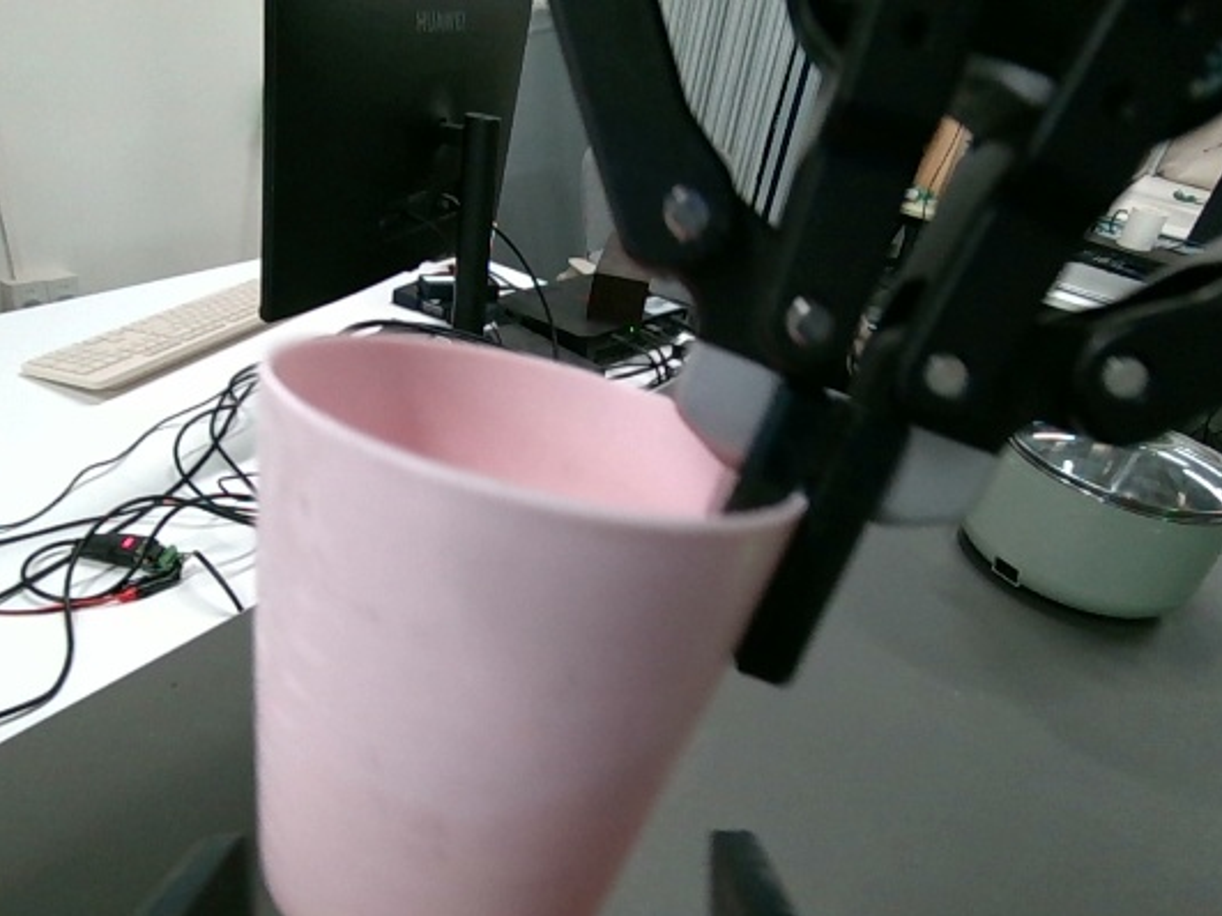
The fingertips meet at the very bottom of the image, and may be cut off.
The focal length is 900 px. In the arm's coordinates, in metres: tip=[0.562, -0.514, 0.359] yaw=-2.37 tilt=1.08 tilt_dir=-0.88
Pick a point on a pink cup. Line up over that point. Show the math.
Pink cup: at (514, 585)
Spot straight below the gripper: below the image
Gap right in the image ≈ -0.002 m
Gap up in the image ≈ -0.018 m (measured parallel to the ground, though from here the point appears above the landing spot)
Image right, in the arm's axes = (cos(yaw), sin(yaw)) = (cos(-2.37), sin(-2.37)) = (-0.717, -0.697)
Image up, in the arm's axes = (-sin(yaw), cos(yaw)) = (0.697, -0.717)
Move = gap right × image right + gap up × image up = -0.002 × (-0.717, -0.697) + (-0.018) × (0.697, -0.717) = (-0.011, 0.014) m
Target = tip + move = (0.562, -0.514) + (-0.011, 0.014) = (0.551, -0.500) m
Length of the move = √((-0.011)² + 0.014²) = 0.018 m
Lined up already (within 0.02 m)? 0.018 < 0.02, so yes
